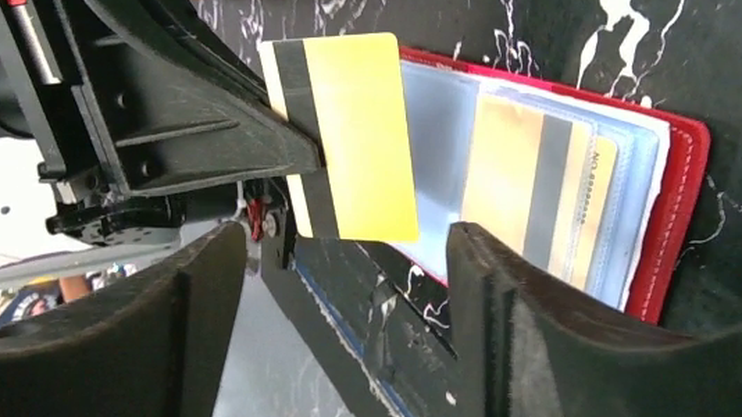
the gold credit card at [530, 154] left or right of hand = right
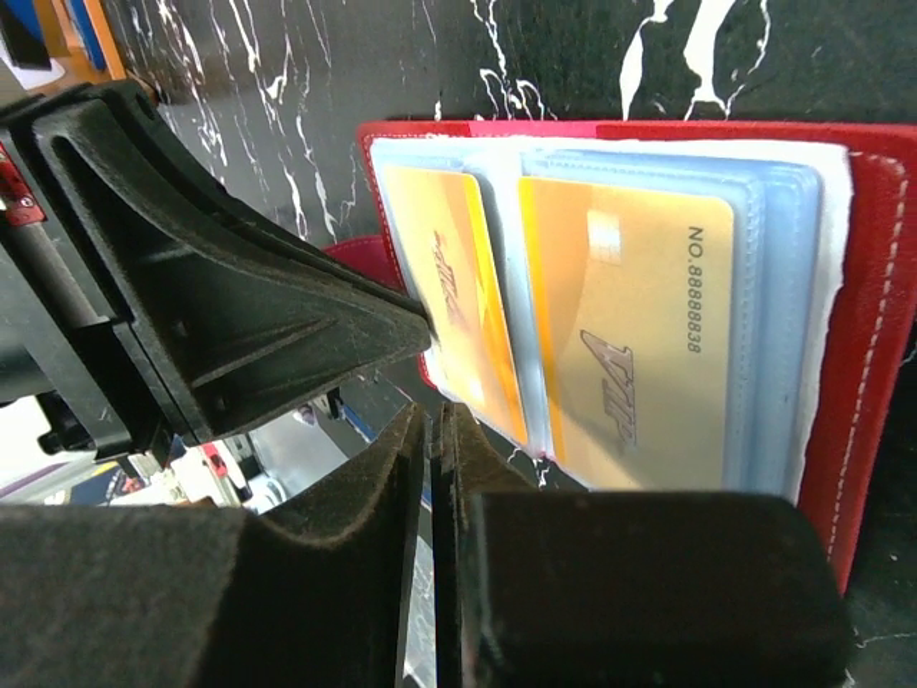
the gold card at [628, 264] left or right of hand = right
